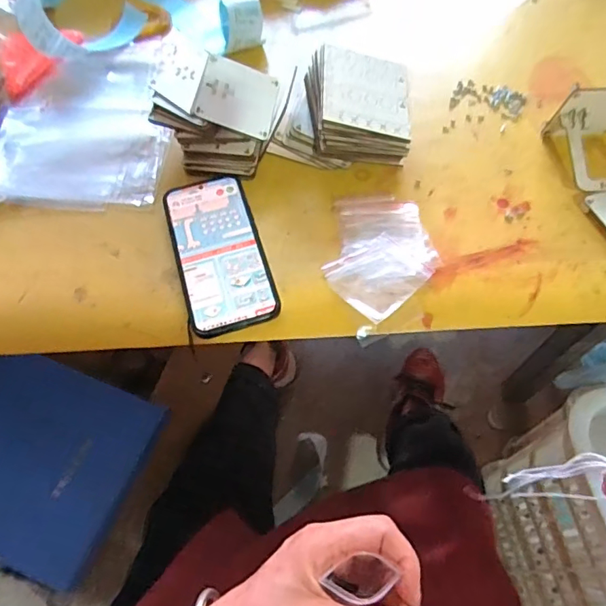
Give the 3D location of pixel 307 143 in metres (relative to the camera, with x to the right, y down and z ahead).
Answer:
(0.004, -0.161, 0.504)

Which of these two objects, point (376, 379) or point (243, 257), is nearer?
point (243, 257)

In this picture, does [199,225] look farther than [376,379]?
No

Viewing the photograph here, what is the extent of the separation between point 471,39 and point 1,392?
2.766ft

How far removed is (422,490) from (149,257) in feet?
1.231

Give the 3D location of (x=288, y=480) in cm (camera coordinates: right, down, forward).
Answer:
(-3.1, 37.3, 104.9)

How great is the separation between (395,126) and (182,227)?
22.3 centimetres

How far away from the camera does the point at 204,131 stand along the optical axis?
0.489 m

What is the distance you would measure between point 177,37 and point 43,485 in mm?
634

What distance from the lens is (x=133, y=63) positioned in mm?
605

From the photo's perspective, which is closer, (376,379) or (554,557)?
(554,557)

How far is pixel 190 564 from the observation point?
0.555m

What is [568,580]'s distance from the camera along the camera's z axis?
0.517 meters

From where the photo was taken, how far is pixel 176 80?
507mm

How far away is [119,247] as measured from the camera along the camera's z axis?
462 millimetres

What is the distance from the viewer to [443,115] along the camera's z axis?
55.4 centimetres

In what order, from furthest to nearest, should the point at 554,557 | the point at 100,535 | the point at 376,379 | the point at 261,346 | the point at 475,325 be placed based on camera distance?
the point at 376,379, the point at 261,346, the point at 100,535, the point at 554,557, the point at 475,325

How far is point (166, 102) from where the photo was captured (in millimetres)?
493

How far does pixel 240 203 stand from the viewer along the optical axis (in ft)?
1.575

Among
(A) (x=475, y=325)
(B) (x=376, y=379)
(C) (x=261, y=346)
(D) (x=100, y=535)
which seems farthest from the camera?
(B) (x=376, y=379)

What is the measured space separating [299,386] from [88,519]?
54.5 cm

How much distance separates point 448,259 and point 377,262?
0.215 feet

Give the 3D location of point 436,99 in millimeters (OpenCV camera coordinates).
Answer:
(151, -230, 565)
